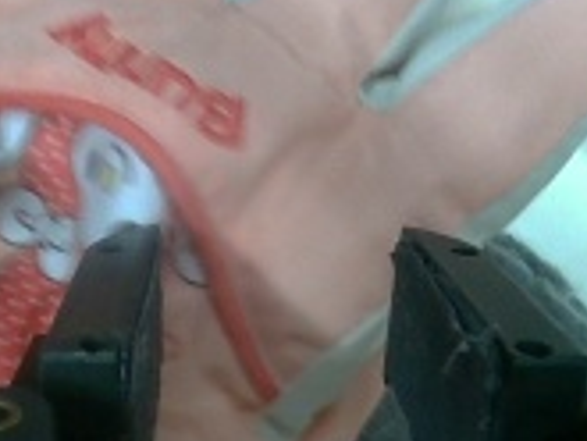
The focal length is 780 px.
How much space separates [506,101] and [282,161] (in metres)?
0.031

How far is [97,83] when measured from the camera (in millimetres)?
96

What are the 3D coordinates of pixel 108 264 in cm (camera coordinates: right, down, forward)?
(-2.1, 0.5, 8.5)

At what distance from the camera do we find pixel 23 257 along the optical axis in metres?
0.097

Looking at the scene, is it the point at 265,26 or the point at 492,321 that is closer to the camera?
the point at 492,321

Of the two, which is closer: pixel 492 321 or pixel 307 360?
pixel 492 321

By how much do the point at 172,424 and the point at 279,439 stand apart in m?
0.015

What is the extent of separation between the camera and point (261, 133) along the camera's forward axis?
0.319 ft

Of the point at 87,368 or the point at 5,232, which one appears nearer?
the point at 87,368

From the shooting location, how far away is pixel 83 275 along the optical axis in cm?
8.2

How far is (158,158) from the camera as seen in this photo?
94mm

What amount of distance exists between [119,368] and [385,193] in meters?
0.045

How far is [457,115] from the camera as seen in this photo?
0.340 ft

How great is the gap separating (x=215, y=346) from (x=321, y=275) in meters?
0.016

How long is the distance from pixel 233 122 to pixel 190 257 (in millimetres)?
18

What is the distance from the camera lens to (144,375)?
7.8cm

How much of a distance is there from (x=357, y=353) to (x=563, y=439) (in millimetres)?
31

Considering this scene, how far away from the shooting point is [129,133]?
0.310ft

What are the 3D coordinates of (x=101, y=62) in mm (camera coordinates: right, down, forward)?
(-25, -20, 98)

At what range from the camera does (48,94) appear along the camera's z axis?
0.315 ft

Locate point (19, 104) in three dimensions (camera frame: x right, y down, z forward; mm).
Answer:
(-35, -15, 97)
